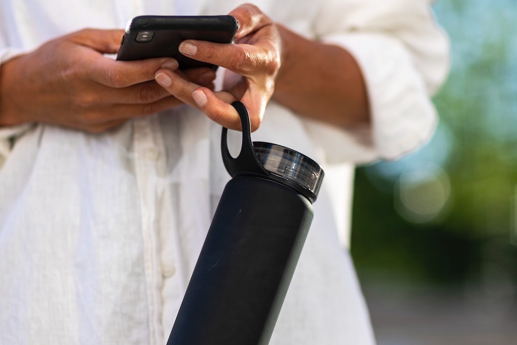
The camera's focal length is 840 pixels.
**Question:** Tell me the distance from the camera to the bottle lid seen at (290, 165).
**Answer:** Approx. 28.7 inches

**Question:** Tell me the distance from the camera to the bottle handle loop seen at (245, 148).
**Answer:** Approx. 28.6 inches

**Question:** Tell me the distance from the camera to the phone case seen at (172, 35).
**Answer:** Approx. 28.3 inches

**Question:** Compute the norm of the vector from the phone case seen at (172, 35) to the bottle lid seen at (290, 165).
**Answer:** Approx. 5.9 inches

